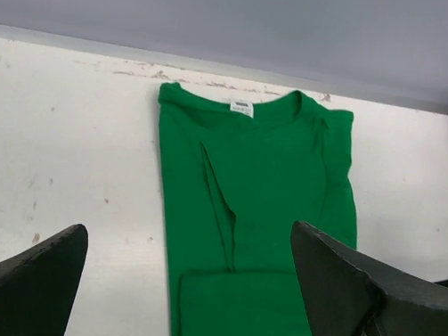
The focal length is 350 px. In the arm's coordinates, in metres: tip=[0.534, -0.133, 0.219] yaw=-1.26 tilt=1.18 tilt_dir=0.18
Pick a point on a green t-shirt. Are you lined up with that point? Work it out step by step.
Green t-shirt: at (261, 186)
Going straight down, the gripper lands at: (132, 260)
Error right in the image ≈ 0.140 m
Error up in the image ≈ 0.085 m
Image right, in the arm's axes = (cos(yaw), sin(yaw)) = (cos(-1.26), sin(-1.26)) = (0.306, -0.952)
Image up, in the arm's axes = (-sin(yaw), cos(yaw)) = (0.952, 0.306)
Move = error right × image right + error up × image up = 0.140 × (0.306, -0.952) + 0.085 × (0.952, 0.306) = (0.124, -0.107) m
Goal = tip + move = (0.534, -0.133) + (0.124, -0.107) = (0.658, -0.240) m
Length of the move = √(0.124² + (-0.107)²) = 0.164 m
Lined up (within 0.02 m)? 0.164 ≥ 0.02, so no
